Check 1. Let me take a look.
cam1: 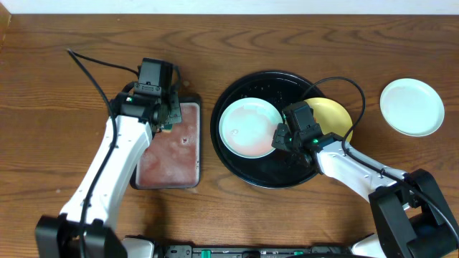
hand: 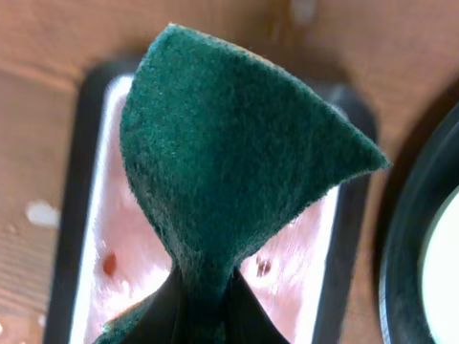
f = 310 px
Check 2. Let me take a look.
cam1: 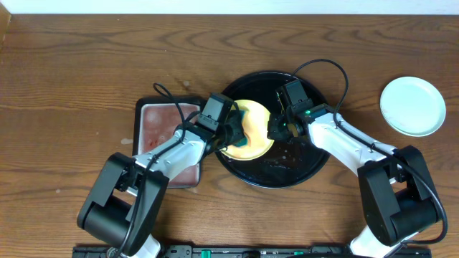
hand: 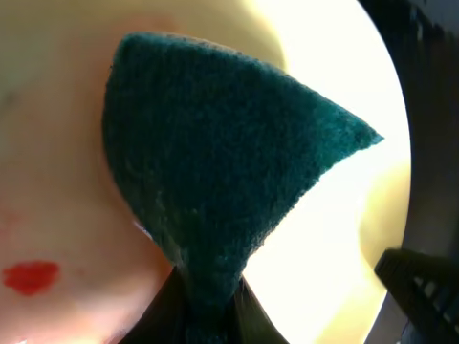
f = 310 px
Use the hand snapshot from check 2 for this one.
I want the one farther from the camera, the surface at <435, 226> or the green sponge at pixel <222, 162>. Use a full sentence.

When the surface at <435, 226> and the green sponge at pixel <222, 162> are compared by camera distance, the farther is the surface at <435, 226>.

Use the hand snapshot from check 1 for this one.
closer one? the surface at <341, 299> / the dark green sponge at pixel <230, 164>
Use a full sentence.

Comparing the surface at <341, 299> with the dark green sponge at pixel <230, 164>, the nearer to the camera is the dark green sponge at pixel <230, 164>.

